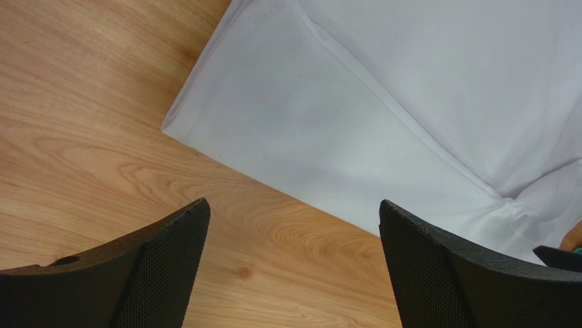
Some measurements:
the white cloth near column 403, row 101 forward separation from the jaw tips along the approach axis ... 11 cm
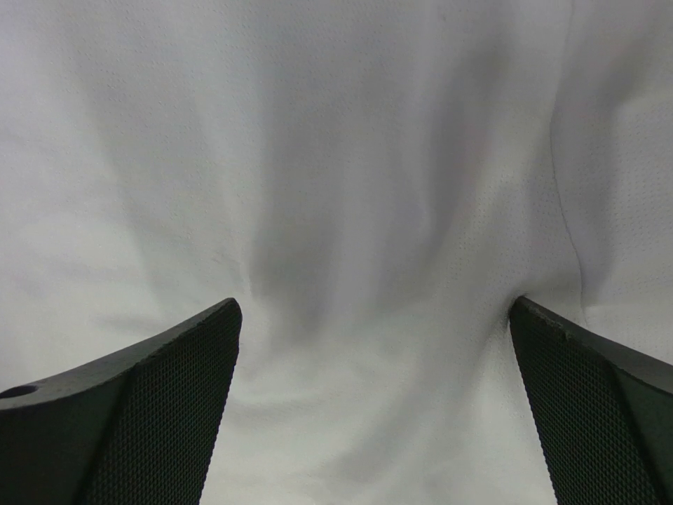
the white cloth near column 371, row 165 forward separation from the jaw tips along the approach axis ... 2 cm
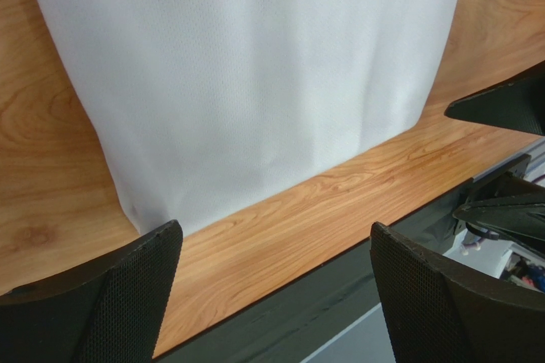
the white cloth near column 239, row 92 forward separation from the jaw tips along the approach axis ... 5 cm
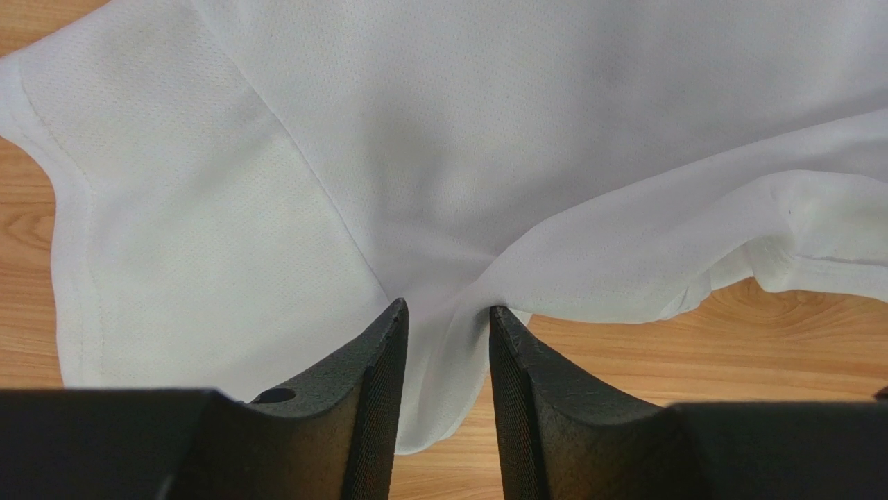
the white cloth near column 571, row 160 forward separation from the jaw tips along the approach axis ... 5 cm
